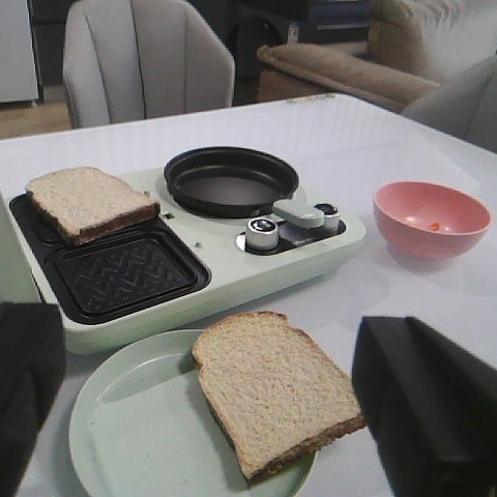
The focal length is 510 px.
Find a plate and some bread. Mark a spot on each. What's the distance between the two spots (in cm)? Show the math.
Plate: at (145, 437), depth ≈ 38.5 cm
Bread: at (282, 401), depth ≈ 39.1 cm
Offset across the image ≈ 10.7 cm
Depth offset = 39.1 − 38.5 = 0.6 cm
Distance = √(offset across the image² + depth offset²) = √(10.7² + 0.6²) = 10.7 cm
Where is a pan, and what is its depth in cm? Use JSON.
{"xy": [220, 181], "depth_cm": 65.0}
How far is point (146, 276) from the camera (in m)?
0.469
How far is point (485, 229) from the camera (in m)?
0.565
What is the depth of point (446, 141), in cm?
96.8
